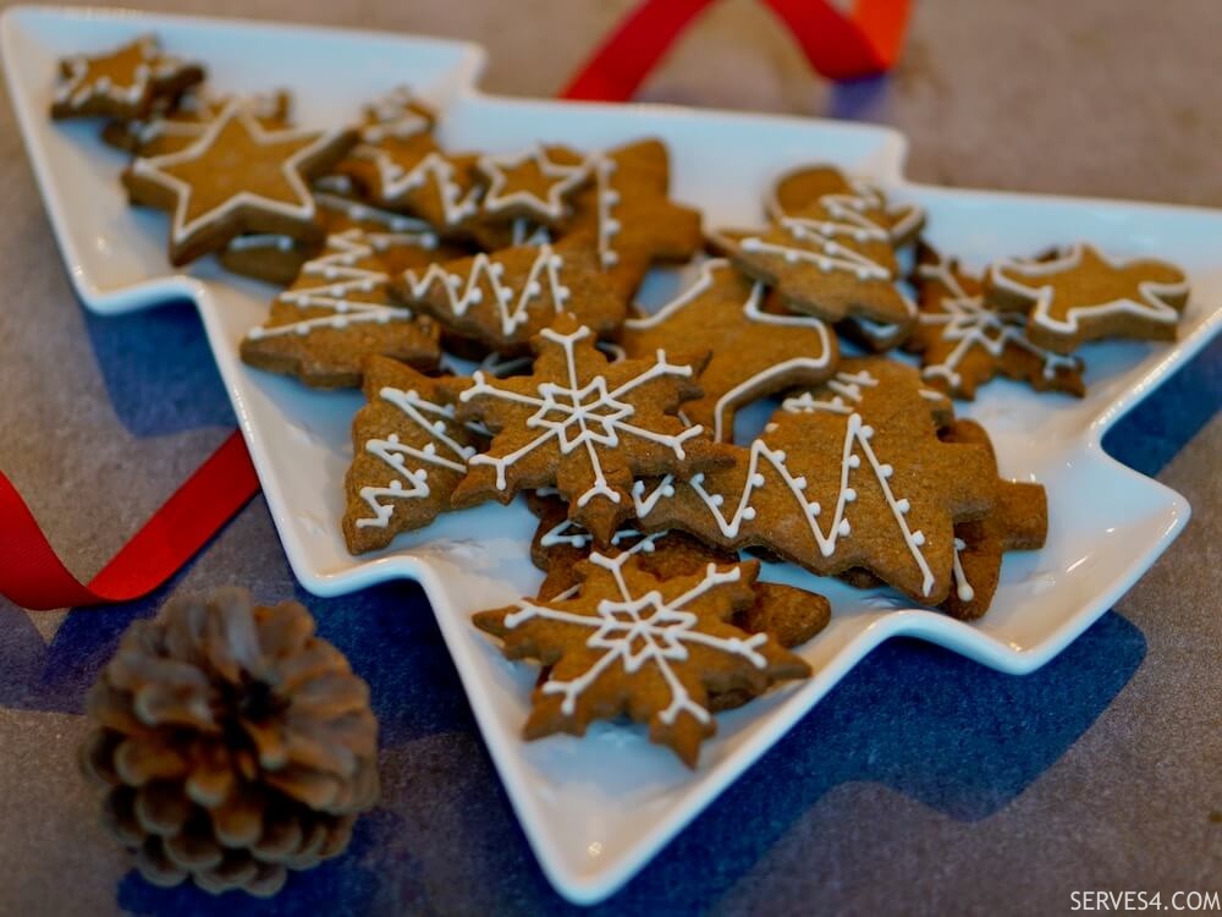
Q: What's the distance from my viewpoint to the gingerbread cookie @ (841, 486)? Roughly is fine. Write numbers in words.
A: Forty-one centimetres
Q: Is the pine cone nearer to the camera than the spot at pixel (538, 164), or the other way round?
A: The pine cone
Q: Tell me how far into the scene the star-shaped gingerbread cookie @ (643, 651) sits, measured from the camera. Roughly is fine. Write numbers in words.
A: Thirty-eight centimetres
